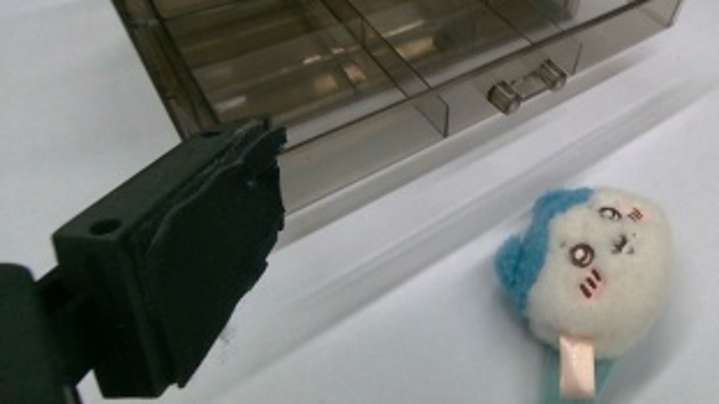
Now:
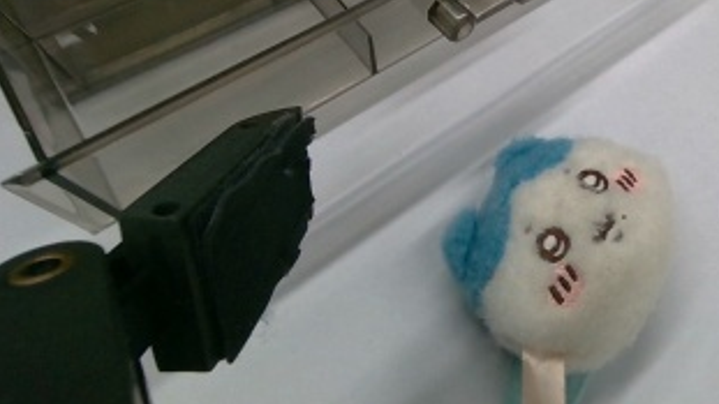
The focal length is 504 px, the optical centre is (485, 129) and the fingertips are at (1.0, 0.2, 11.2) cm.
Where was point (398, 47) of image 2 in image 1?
[465, 117]
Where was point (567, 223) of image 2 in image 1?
[592, 240]
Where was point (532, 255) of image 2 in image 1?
[566, 262]
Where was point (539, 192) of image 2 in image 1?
[570, 219]
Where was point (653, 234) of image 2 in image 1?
[657, 249]
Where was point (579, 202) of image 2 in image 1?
[600, 226]
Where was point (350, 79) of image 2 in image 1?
[423, 143]
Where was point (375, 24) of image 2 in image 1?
[450, 98]
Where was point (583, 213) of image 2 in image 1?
[604, 233]
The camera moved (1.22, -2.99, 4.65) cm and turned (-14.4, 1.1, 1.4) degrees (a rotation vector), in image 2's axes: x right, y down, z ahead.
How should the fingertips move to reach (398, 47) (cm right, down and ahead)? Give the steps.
In image 1: (465, 117)
Lens distortion: small
With the camera's turn undone = (465, 117) rotated by (14.4, -1.1, -1.4) degrees = (452, -13)
Disparity in y = -13 − 47 = -60 px
Pixels from centre = -13 − 129 = -142 px
Depth = (focal length × move down − pixels from centre × move ahead) / disparity = (504 × (-2.99) − (-142) × 4.65) / (-60) = (-1506.96 − (-660.3)) / (-60) = -846.66 / (-60) = 14.1 cm
Right of the camera = (x − centre x) × depth / focal length = (398 − 485) × 14.1 / 504 = -2.4 cm
Down from the camera = (y − centre y) × depth / focal length = (47 − 129) × 14.1 / 504 = -2.3 cm
From the fingertips = (right, down, depth) − fingertips = (-2.4, -2.3, 14.1) − (1.0, 0.2, 11.2) = (-3.4, -2.5, 2.9) cm
Between the fingers? no
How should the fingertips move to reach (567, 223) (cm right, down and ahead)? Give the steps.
In image 1: (592, 240)
Lens distortion: small
With the camera's turn undone = (592, 240) rotated by (14.4, -1.1, -1.4) degrees = (581, 109)
Disparity in y = 109 − 223 = -114 px
Pixels from centre = 109 − 129 = -20 px
Depth = (focal length × move down − pixels from centre × move ahead) / disparity = (504 × (-2.99) − (-20) × 4.65) / (-114) = (-1506.96 − (-93)) / (-114) = -1413.96 / (-114) = 12.4 cm
Right of the camera = (x − centre x) × depth / focal length = (567 − 485) × 12.4 / 504 = 2.0 cm
Down from the camera = (y − centre y) × depth / focal length = (223 − 129) × 12.4 / 504 = 2.3 cm
From the fingertips = (right, down, depth) − fingertips = (2.0, 2.3, 12.4) − (1.0, 0.2, 11.2) = (1.0, 2.1, 1.2) cm
Between the fingers? no
